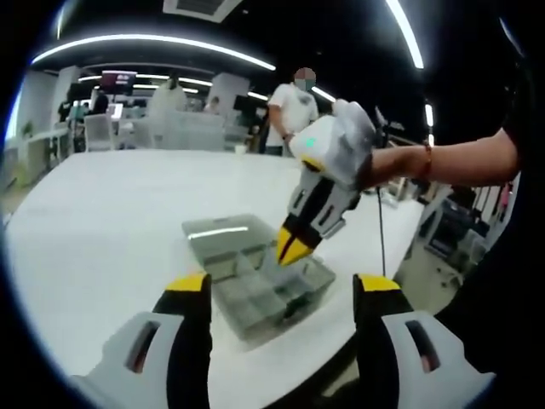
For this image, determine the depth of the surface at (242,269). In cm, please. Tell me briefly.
The surface at (242,269) is at a depth of 25.3 cm.
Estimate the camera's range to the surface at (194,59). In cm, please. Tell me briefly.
The surface at (194,59) has a depth from the camera of 320.9 cm.
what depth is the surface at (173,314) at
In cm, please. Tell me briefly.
From where the picture was taken, the surface at (173,314) is about 6.1 cm away.
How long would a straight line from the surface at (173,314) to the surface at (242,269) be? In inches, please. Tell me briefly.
The Euclidean distance from the surface at (173,314) to the surface at (242,269) measures 7.8 in.
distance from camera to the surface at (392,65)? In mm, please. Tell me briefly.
The distance from the camera to the surface at (392,65) is 2207 mm.
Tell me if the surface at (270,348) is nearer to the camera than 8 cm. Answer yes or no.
No
